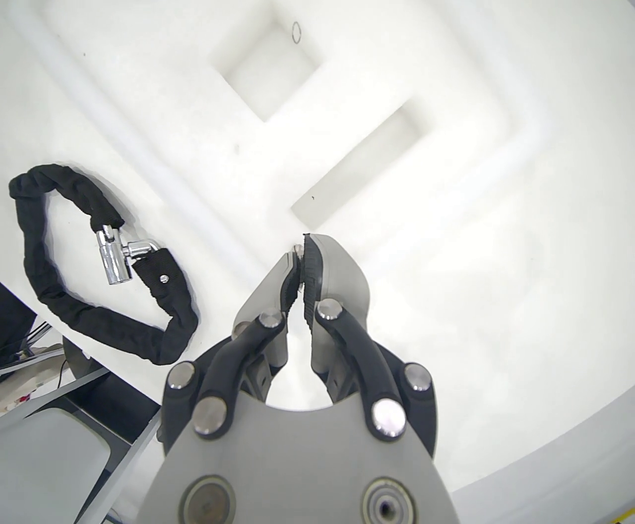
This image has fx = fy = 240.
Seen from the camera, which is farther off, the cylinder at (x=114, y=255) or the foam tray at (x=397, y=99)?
cylinder
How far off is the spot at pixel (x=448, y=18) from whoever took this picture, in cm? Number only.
12.2
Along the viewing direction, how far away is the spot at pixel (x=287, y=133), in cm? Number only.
15.4
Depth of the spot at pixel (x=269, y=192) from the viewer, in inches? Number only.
6.6
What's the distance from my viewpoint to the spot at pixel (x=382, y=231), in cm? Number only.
16.3
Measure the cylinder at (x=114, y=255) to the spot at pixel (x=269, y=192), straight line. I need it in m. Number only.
0.155
